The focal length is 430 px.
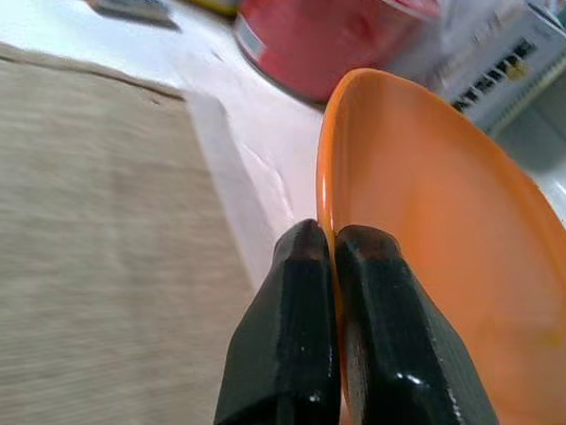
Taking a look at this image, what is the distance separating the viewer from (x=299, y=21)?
0.837 ft

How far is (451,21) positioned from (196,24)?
0.170 m

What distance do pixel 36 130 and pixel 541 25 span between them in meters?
0.288

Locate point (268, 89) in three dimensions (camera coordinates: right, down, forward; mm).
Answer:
(-9, -80, 278)

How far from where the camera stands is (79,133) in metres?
0.173

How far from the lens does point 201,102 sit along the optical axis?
0.752 ft

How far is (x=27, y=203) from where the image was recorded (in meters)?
0.144

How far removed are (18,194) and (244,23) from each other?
192 millimetres

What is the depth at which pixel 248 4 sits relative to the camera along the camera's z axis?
0.274 m

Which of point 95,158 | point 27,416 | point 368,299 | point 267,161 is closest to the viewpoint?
point 368,299

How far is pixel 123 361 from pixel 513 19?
287mm

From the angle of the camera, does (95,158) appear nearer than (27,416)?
No

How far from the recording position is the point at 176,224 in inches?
6.60

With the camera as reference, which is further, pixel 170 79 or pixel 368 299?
pixel 170 79

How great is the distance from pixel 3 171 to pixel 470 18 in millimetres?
273

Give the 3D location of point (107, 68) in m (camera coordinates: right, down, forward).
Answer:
(-0.084, -0.069, 0.206)

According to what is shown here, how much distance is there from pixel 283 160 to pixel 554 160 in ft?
1.121

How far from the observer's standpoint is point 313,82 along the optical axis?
28.3cm

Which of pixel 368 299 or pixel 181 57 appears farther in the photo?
pixel 181 57

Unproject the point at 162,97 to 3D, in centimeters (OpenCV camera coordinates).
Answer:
(-6.0, -5.8, 21.5)

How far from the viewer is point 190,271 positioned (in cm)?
15.8

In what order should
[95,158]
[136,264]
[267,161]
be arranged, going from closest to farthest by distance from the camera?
[136,264]
[95,158]
[267,161]

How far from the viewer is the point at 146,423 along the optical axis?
0.119 m
